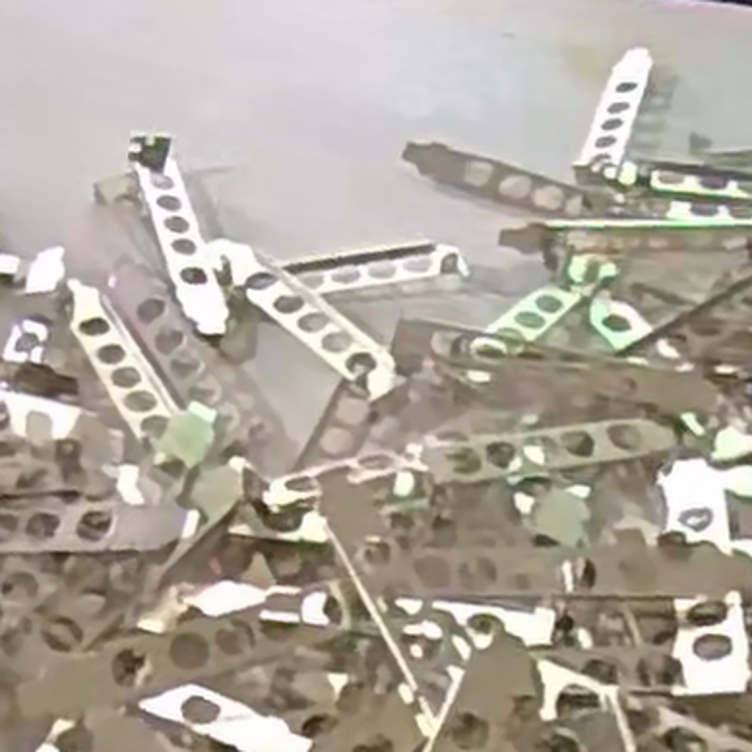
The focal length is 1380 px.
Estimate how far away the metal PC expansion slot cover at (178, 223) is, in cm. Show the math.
Opposite edges: (147, 132), (218, 337)
Physical span ≈ 9.3 cm
Span in the image = √((218 - 147)² + (337 - 132)²) = 217 px
Distance = focal length · physical span / span in the image = 1380 · 9.3 / 217 = 59.1 cm
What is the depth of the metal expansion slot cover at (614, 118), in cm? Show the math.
Opposite edges: (642, 47), (595, 172)
Physical span ≈ 6.4 cm
Span in the image = √((642 - 595)² + (172 - 47)²) = 134 px
Distance = focal length · physical span / span in the image = 1380 · 6.4 / 134 = 65.9 cm
